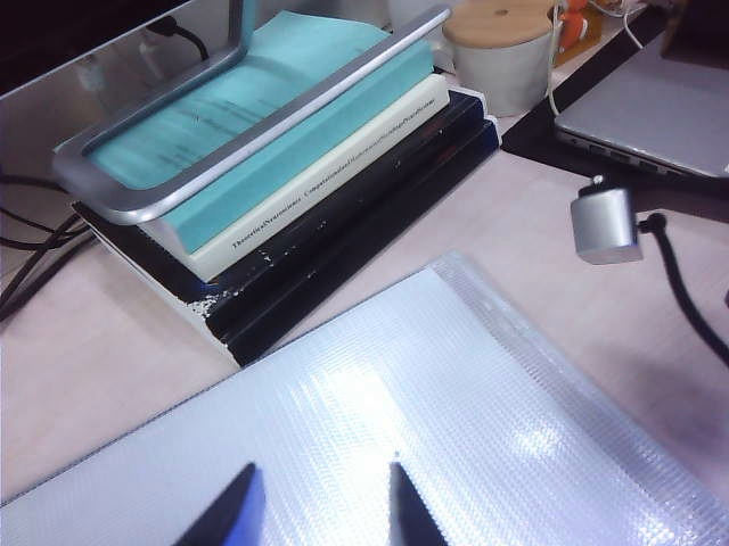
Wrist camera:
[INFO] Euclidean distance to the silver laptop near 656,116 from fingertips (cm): 41.7
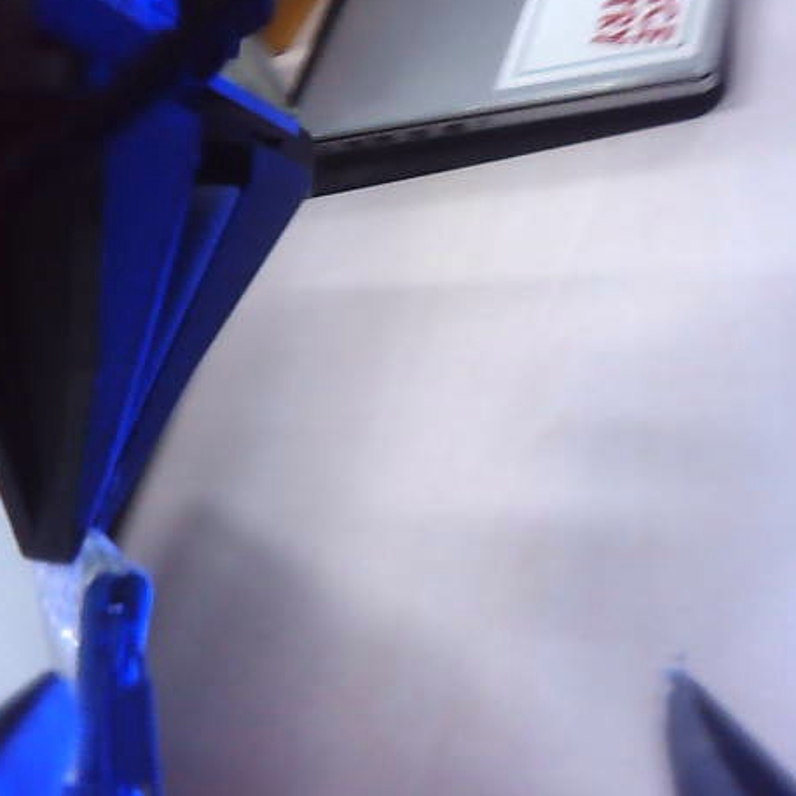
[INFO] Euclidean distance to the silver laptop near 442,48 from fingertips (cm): 36.7
